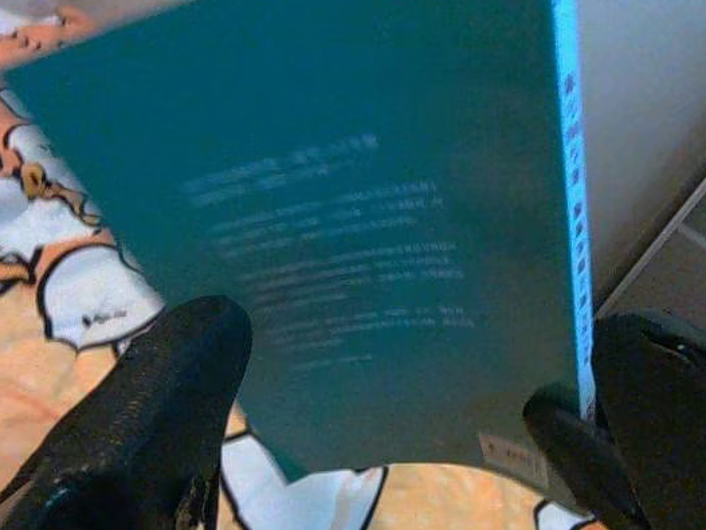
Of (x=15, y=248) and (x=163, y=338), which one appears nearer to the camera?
(x=163, y=338)

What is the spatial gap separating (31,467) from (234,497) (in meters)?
0.327

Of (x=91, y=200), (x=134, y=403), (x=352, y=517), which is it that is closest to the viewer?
(x=134, y=403)

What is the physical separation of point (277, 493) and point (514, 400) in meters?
0.235

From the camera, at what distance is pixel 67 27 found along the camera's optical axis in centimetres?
103.4

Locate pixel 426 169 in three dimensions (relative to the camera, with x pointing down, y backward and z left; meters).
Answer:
(-0.023, -0.135, -0.018)

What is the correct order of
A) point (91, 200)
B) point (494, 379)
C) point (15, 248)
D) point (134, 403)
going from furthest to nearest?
point (15, 248), point (494, 379), point (91, 200), point (134, 403)

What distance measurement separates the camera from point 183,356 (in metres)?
0.075

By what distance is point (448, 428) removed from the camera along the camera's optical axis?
21.7cm

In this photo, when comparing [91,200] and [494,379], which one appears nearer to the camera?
[91,200]

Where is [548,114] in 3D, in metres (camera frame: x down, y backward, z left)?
(-0.034, -0.121, -0.044)

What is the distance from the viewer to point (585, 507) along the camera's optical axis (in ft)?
0.555

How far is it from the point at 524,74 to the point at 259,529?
323mm

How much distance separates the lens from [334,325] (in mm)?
178

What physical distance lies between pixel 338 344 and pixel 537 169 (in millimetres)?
89

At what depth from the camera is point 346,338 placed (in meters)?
0.183

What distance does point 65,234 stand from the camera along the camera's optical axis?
0.524m

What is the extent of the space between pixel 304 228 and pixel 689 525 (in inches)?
4.25

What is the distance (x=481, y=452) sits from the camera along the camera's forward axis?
0.740 feet

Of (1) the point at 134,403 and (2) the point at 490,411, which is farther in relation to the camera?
(2) the point at 490,411

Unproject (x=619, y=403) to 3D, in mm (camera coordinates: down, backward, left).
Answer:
(23, -89, -45)

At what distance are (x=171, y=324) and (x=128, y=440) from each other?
26 mm

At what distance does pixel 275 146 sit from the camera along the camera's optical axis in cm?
13.1
